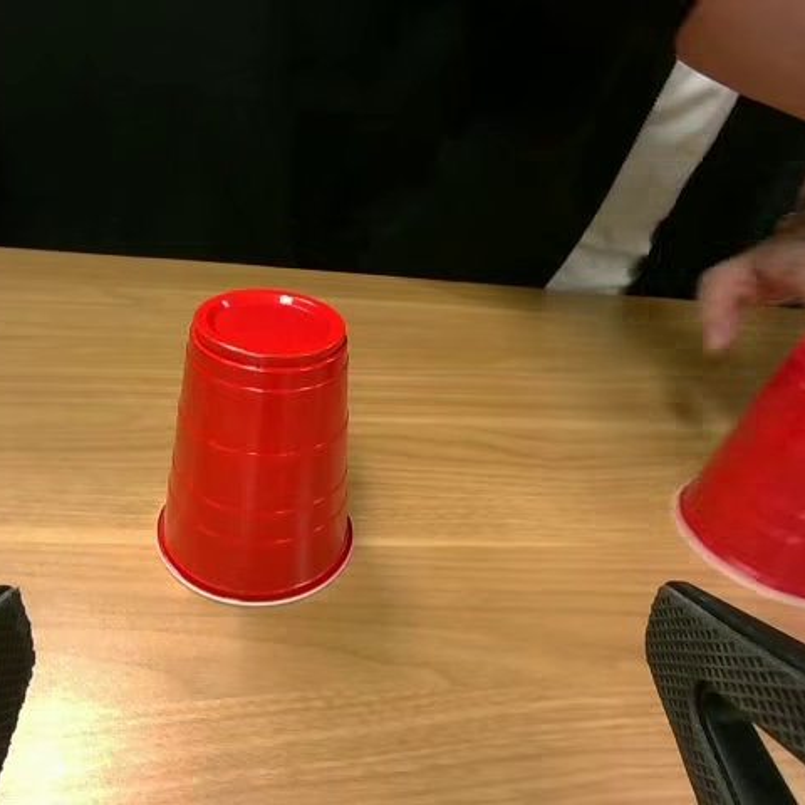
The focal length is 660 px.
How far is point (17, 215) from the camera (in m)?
0.633
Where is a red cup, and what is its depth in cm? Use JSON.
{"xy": [254, 520], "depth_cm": 26.1}
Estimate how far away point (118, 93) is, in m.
0.577
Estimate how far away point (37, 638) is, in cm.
25.6
